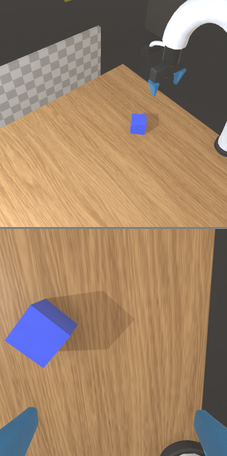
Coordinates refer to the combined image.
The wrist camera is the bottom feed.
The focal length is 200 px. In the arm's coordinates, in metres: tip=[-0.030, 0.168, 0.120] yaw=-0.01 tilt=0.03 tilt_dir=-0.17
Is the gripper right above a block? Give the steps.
Block: at (41, 332)
Spot straight below the gripper: (112, 334)
Offset right in the picture ≈ -0.082 m
Offset up in the picture ≈ 0.020 m
Picture right, in the arm's axes = (cos(yaw), sin(yaw)) = (cos(-0.01), sin(-0.01)) = (1.000, -0.010)
Picture up, in the arm's axes = (-sin(yaw), cos(yaw)) = (0.010, 1.000)
Move = offset right × picture right + offset up × picture up = -0.082 × (1.000, -0.010) + 0.020 × (0.010, 1.000) = (-0.082, 0.021) m
Target = tip + move = (-0.030, 0.168) + (-0.082, 0.021) = (-0.112, 0.189) m
Distance to move = √((-0.082)² + 0.021²) = 0.085 m
Lined up (within 0.02 m)? 0.085 ≥ 0.02, so no
